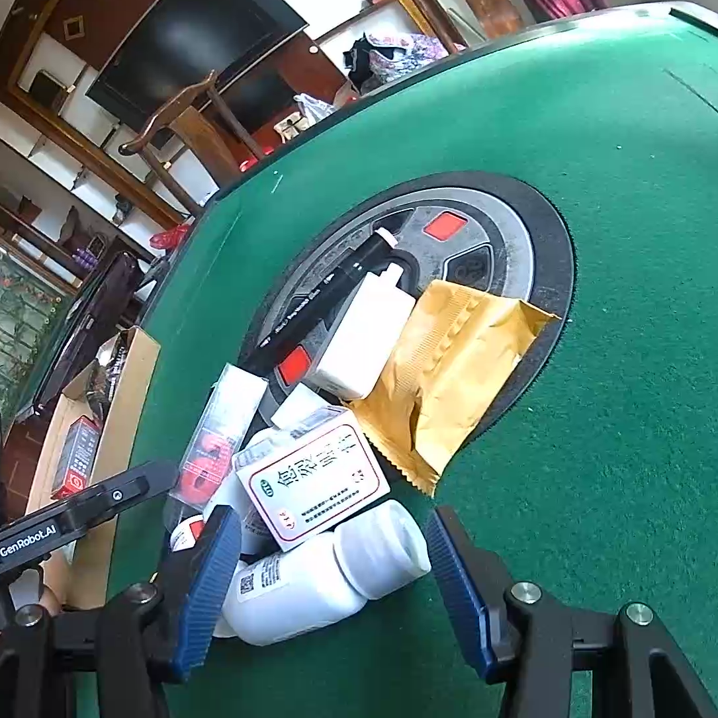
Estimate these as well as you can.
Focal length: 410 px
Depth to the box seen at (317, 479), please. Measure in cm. The box seen at (317, 479) sits about 14.2 centimetres away.
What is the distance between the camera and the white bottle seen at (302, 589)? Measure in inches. I'd say 5.0 inches.
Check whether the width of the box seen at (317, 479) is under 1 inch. nope
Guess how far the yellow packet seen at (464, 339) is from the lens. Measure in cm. Estimated at 13.7 centimetres.
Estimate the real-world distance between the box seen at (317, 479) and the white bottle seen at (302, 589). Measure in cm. That's roughly 3.9 centimetres.
